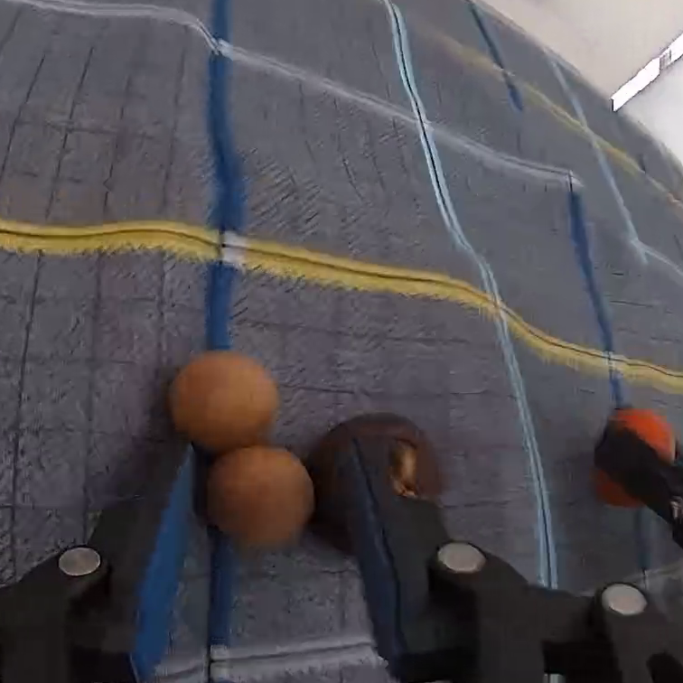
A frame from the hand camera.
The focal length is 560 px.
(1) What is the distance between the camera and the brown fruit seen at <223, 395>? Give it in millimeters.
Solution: Around 119 millimeters.
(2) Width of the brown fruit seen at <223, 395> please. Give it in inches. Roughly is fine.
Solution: I'd put it at 1 inch.
